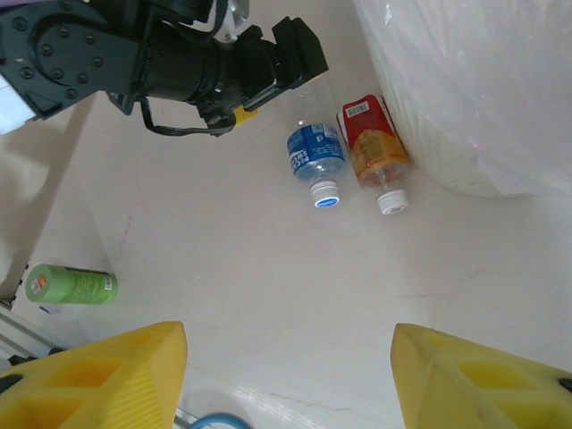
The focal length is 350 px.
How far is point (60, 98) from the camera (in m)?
0.210
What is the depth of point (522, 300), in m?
0.342
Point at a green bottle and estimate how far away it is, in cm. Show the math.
Pixel: (50, 283)
Opposite edges: (70, 303), (72, 268)
Size in the image = sqrt((72 - 70)**2 + (303 - 268)**2) = 35 px
Physical size ~ 4.7 cm
Distance from the camera = focal length * physical size / size in the image = 350 * 4.7 / 35 = 47.0 cm
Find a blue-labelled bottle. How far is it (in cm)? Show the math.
Pixel: (315, 147)
Opposite edges: (287, 148), (339, 139)
Size in the image = sqrt((339 - 287)**2 + (148 - 139)**2) = 53 px
Physical size ~ 6.1 cm
Distance from the camera = focal length * physical size / size in the image = 350 * 6.1 / 53 = 40.3 cm
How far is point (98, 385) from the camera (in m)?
0.072
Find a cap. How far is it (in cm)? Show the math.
Pixel: (391, 201)
Opposite edges: (379, 207), (407, 197)
Size in the image = sqrt((407 - 379)**2 + (207 - 197)**2) = 30 px
Physical size ~ 3.1 cm
Distance from the camera = focal length * physical size / size in the image = 350 * 3.1 / 30 = 36.2 cm
